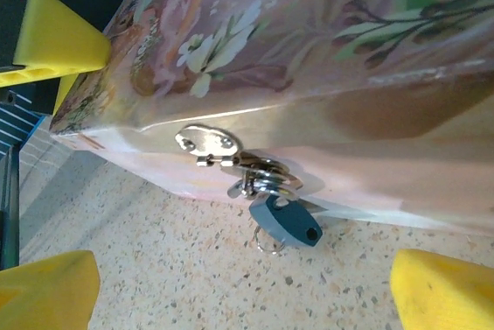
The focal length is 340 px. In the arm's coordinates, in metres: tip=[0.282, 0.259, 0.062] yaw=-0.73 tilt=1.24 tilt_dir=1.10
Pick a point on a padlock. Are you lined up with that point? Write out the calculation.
Padlock: at (281, 218)
Going straight down, the gripper lands at: (333, 307)
Offset right in the picture ≈ -0.002 m
Offset up in the picture ≈ 0.026 m
Picture right, in the arm's axes = (cos(yaw), sin(yaw)) = (cos(-0.73), sin(-0.73)) = (0.745, -0.667)
Picture up, in the arm's axes = (-sin(yaw), cos(yaw)) = (0.667, 0.745)
Move = offset right · picture right + offset up · picture up = -0.002 · (0.745, -0.667) + 0.026 · (0.667, 0.745) = (0.016, 0.021) m
New position = tip + move = (0.282, 0.259) + (0.016, 0.021) = (0.298, 0.280) m
Length of the move = √(0.016² + 0.021²) = 0.026 m
Lined up (within 0.02 m)? 0.026 ≥ 0.02, so no
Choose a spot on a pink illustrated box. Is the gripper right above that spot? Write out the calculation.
Pink illustrated box: at (324, 31)
Going straight down, the gripper lands at: (333, 307)
Offset right in the picture ≈ 0.046 m, ignoring height (the point only appears left of the landing spot because of the viewpoint)
Offset up in the picture ≈ 0.029 m
Picture right, in the arm's axes = (cos(yaw), sin(yaw)) = (cos(-0.73), sin(-0.73)) = (0.745, -0.667)
Picture up, in the arm's axes = (-sin(yaw), cos(yaw)) = (0.667, 0.745)
Move = offset right · picture right + offset up · picture up = 0.046 · (0.745, -0.667) + 0.029 · (0.667, 0.745) = (0.054, -0.009) m
New position = tip + move = (0.282, 0.259) + (0.054, -0.009) = (0.336, 0.250) m
Length of the move = √(0.054² + (-0.009)²) = 0.055 m
Lined up (within 0.02 m)? 0.055 ≥ 0.02, so no
